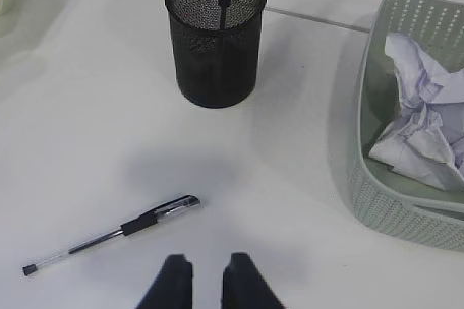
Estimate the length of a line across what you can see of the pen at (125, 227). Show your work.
True size: about 15.1 cm
Edge pixels: (24, 271), (197, 198)
Size in the image = sqrt((197 - 24)^2 + (271 - 198)^2) = 188 px
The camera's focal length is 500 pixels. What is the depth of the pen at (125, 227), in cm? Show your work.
Depth = focal length * true size / size in the image = 500 * 15.1 / 188 = 40.2 cm
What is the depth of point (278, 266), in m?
0.395
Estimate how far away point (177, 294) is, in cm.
9.5
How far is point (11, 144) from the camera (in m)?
0.464
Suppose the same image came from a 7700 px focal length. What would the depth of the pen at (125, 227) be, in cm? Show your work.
Depth = focal length * true size / size in the image = 7700 * 15.1 / 188 = 618.5 cm
